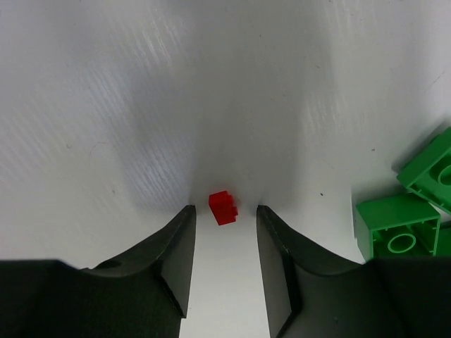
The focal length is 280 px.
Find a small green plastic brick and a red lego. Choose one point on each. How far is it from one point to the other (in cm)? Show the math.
Small green plastic brick: at (399, 224), depth ≈ 12.6 cm
Red lego: at (221, 203), depth ≈ 14.2 cm
Gap across the image ≈ 8.3 cm
Depth gap = 14.2 - 12.6 = 1.6 cm
Straight-line distance = √(gap across the image² + depth gap²) = √(8.3² + 1.6²) = 8.5 cm
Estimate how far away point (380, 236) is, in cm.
13.7
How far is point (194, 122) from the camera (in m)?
0.123
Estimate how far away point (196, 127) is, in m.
0.125
